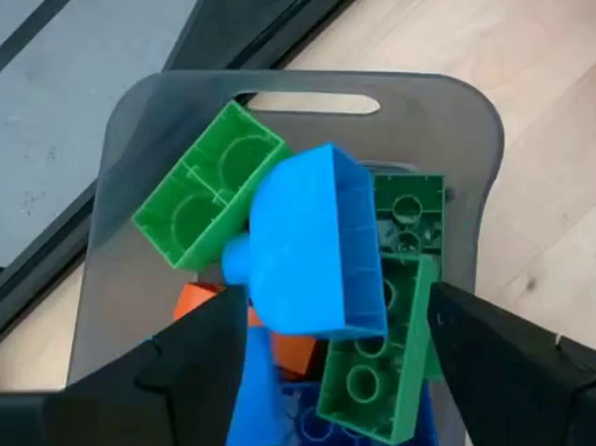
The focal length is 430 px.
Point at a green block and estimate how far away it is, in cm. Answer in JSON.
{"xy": [189, 218], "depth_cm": 16.2}
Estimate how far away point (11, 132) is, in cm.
123.6
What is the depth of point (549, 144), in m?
0.206
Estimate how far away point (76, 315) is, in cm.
23.9
